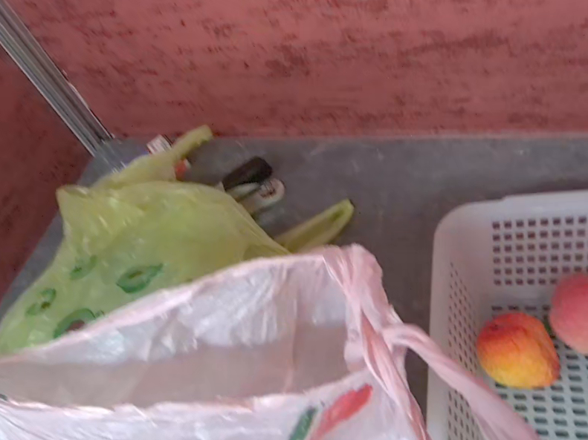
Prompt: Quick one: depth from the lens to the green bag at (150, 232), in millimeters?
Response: It's roughly 664mm from the lens.

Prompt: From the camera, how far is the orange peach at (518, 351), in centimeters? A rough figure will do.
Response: That's 41cm.

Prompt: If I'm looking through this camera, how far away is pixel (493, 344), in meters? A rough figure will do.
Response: About 0.42m from the camera.

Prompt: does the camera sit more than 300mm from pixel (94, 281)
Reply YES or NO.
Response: YES.

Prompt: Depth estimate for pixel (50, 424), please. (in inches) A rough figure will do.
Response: 9in from the camera.

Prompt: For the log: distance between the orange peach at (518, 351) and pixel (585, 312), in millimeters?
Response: Straight line: 66mm.

